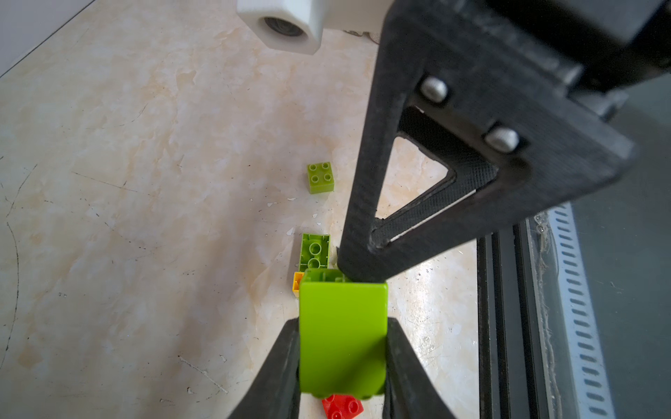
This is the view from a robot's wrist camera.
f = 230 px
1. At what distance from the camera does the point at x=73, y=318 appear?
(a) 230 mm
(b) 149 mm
a
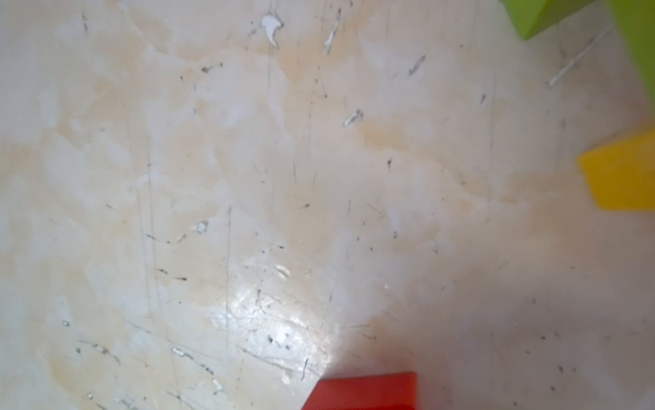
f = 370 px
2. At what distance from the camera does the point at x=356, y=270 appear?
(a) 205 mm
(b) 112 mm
b
